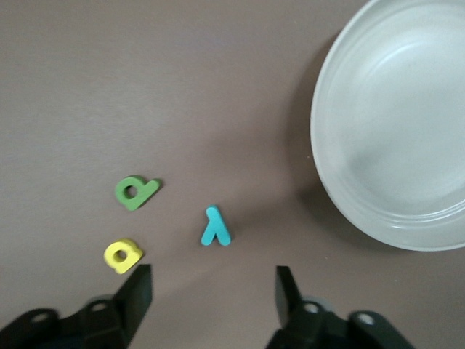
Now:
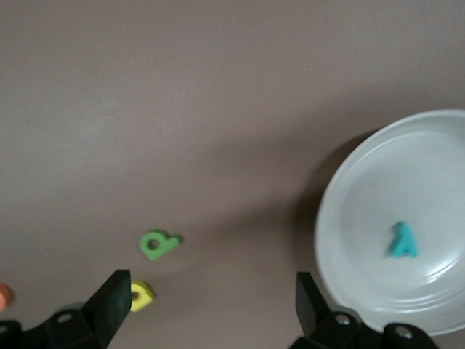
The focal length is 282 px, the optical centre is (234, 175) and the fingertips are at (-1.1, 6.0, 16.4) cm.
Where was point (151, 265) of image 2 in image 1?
[134, 218]
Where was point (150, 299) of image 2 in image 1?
[137, 256]
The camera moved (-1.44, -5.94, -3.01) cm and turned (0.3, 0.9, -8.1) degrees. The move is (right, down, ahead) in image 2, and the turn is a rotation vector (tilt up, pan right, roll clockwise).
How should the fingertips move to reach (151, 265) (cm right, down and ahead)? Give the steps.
Match in image 1: (134, 218)
Lens distortion: small
With the camera's turn undone = (134, 218) rotated by (-0.3, -0.9, 8.1) degrees = (124, 205)
Parallax in y = 205 − 265 = -60 px
Pixels from centre = 205 − 175 = 30 px
Depth = (focal length × move down − pixels from centre × move ahead) / parallax = (282 × (-5.94) − 30 × (-3.01)) / (-60) = (-1675.08 − (-90.3)) / (-60) = -1584.78 / (-60) = 26.4 cm
Right of the camera = (x − centre x) × depth / focal length = (151 − 234) × 26.4 / 282 = -7.8 cm
Down from the camera = (y − centre y) × depth / focal length = (265 − 175) × 26.4 / 282 = 8.4 cm
From the fingertips = (right, down, depth) − fingertips = (-7.8, 8.4, 26.4) − (-1.1, 6.0, 16.4) = (-6.7, 2.4, 10.0) cm
If I closed now, would that point be between the fingertips? no
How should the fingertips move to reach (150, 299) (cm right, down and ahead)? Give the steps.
Match in image 1: (137, 256)
Lens distortion: small
With the camera's turn undone = (137, 256) rotated by (-0.3, -0.9, 8.1) degrees = (121, 243)
Parallax in y = 243 − 299 = -56 px
Pixels from centre = 243 − 175 = 68 px
Depth = (focal length × move down − pixels from centre × move ahead) / parallax = (282 × (-5.94) − 68 × (-3.01)) / (-56) = (-1675.08 − (-204.68)) / (-56) = -1470.4 / (-56) = 26.3 cm
Right of the camera ≈ -8.0 cm
Down from the camera ≈ 11.7 cm
From the fingertips = (right, down, depth) − fingertips = (-8.0, 11.7, 26.3) − (-1.1, 6.0, 16.4) = (-6.9, 5.7, 9.9) cm
If I closed now, would that point be between the fingertips? no
